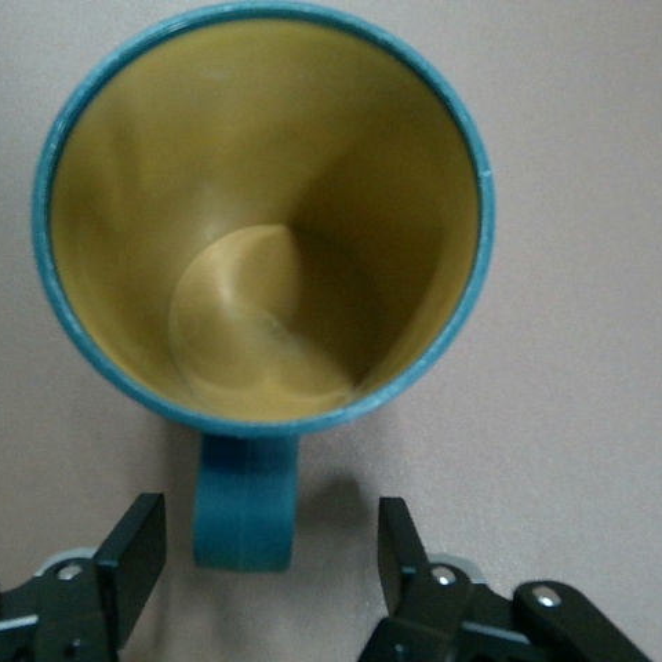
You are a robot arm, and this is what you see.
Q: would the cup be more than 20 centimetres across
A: Nope.
